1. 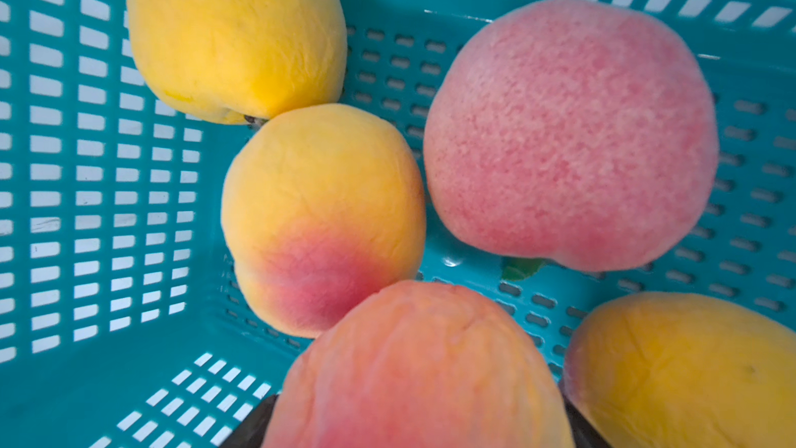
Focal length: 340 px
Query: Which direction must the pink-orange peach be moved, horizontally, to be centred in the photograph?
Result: left
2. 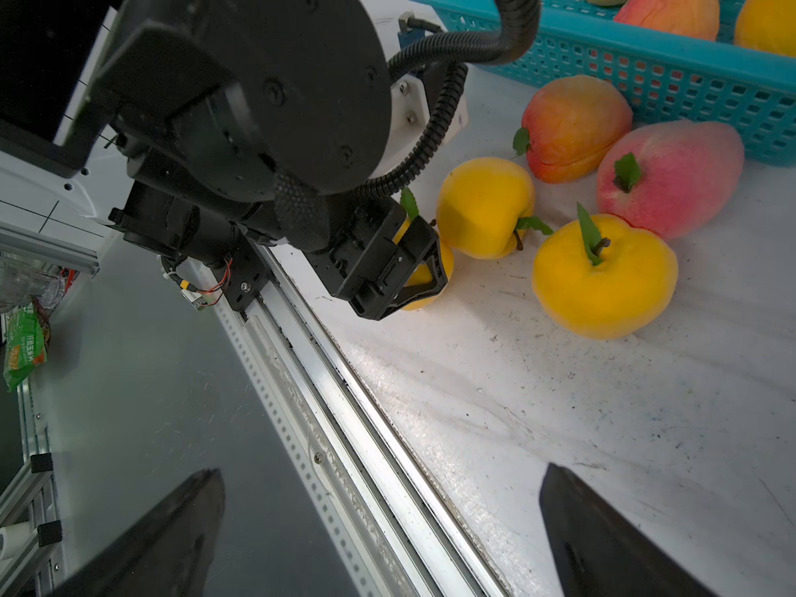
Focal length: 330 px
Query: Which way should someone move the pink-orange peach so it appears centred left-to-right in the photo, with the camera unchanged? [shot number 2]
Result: left
